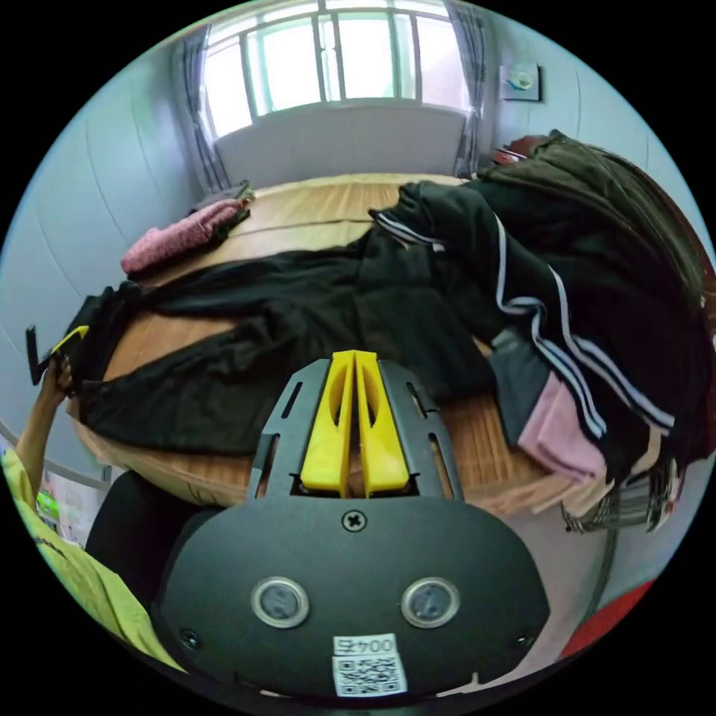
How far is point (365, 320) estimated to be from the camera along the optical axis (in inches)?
12.12

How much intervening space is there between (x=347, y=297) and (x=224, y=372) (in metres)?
0.23

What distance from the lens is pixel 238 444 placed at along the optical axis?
0.741 ft

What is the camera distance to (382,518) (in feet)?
0.14

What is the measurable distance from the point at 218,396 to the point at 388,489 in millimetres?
291

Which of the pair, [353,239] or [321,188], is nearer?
[353,239]

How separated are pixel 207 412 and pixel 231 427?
0.05m

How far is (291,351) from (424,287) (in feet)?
0.79

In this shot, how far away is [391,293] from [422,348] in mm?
116

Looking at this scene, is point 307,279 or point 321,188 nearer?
point 307,279

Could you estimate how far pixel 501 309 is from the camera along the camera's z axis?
0.993 ft

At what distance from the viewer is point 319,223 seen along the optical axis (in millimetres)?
574

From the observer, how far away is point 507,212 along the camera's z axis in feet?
0.95

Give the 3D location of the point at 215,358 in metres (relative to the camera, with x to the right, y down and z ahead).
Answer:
(-0.234, -0.011, 0.294)

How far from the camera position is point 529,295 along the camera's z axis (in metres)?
0.27

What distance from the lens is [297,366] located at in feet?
0.89

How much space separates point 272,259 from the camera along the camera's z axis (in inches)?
16.70

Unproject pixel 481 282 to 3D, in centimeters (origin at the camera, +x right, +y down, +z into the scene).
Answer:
(24.3, -16.5, 35.6)

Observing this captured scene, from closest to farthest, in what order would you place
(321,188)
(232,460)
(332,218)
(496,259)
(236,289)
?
(232,460) < (496,259) < (236,289) < (332,218) < (321,188)

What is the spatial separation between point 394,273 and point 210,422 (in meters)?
0.38

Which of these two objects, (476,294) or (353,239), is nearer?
(476,294)

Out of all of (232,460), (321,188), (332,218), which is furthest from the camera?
(321,188)

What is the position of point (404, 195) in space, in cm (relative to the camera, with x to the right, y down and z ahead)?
(13.8, -52.2, 50.9)
